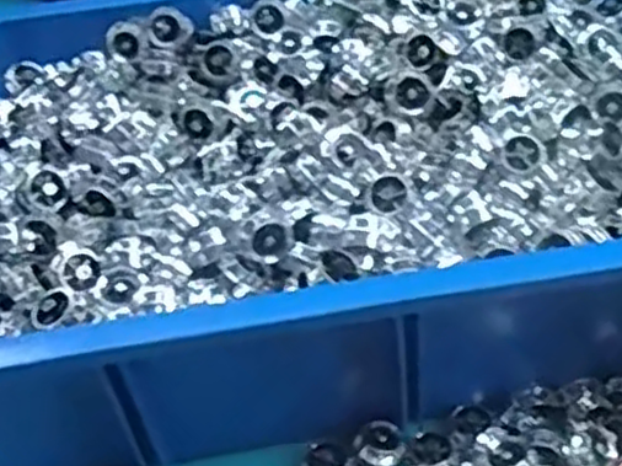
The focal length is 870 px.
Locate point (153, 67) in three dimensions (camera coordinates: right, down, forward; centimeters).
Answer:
(-10.0, -10.5, 57.5)

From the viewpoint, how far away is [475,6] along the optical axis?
1.774 ft

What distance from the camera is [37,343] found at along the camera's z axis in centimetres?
36.5

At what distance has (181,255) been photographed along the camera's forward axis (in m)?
0.436

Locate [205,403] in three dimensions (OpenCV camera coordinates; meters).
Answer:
(-0.049, 0.079, 0.404)

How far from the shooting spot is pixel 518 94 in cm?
48.6

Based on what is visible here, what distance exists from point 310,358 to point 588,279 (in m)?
0.125

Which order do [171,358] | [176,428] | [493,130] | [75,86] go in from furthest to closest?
1. [75,86]
2. [493,130]
3. [176,428]
4. [171,358]

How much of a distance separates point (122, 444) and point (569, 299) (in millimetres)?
218

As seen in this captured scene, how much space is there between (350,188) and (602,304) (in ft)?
0.452

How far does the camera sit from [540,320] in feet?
1.289

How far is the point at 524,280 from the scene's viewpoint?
14.18 inches

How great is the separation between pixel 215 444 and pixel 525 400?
0.155 meters

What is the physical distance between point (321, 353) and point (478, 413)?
0.103 metres

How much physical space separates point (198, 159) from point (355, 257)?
0.135 metres

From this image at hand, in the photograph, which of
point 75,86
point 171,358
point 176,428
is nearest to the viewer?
point 171,358

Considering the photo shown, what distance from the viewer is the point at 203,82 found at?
549mm

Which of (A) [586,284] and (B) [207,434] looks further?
(B) [207,434]

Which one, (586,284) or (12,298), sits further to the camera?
(12,298)

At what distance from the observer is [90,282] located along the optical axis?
16.94 inches

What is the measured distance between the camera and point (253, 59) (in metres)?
0.554

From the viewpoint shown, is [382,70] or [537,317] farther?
[382,70]

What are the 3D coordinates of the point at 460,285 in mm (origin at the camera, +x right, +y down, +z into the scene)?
(62, 22, 359)
